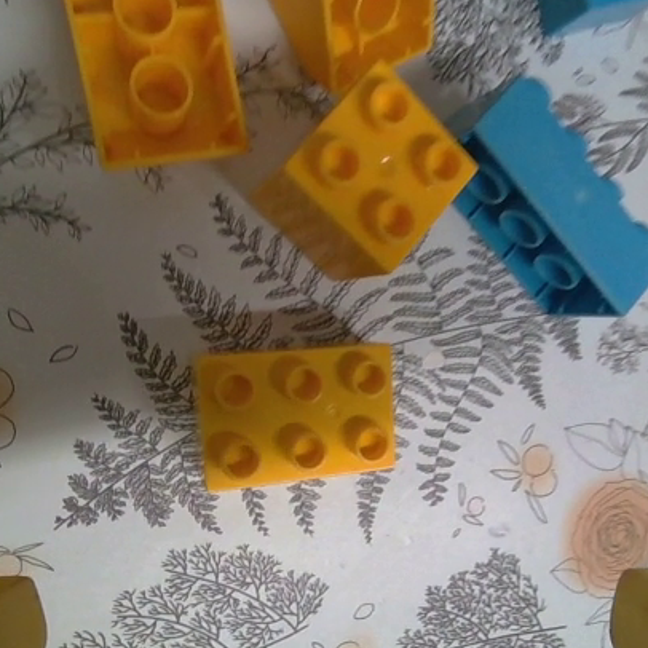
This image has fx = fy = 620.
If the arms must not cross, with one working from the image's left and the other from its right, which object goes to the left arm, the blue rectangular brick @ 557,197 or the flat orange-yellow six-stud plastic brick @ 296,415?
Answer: the flat orange-yellow six-stud plastic brick
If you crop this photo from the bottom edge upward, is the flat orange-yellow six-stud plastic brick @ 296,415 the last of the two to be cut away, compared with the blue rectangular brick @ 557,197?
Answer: no
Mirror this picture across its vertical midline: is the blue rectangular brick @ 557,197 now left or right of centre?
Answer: left
